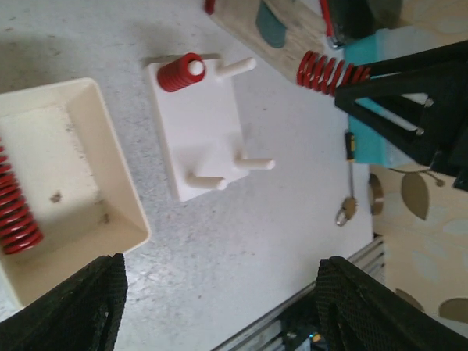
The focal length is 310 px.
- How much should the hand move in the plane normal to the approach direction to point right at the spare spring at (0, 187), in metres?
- 0.173 m to the left; 0.042 m down.
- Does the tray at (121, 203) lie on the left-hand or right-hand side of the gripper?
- Left.
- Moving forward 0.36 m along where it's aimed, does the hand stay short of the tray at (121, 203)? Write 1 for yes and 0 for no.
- 0
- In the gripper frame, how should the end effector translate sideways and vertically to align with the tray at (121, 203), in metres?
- 0.098 m to the left; 0.083 m down.
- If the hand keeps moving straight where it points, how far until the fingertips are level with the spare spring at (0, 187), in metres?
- 0.128 m.
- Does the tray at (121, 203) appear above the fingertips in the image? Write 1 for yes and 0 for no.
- 1.
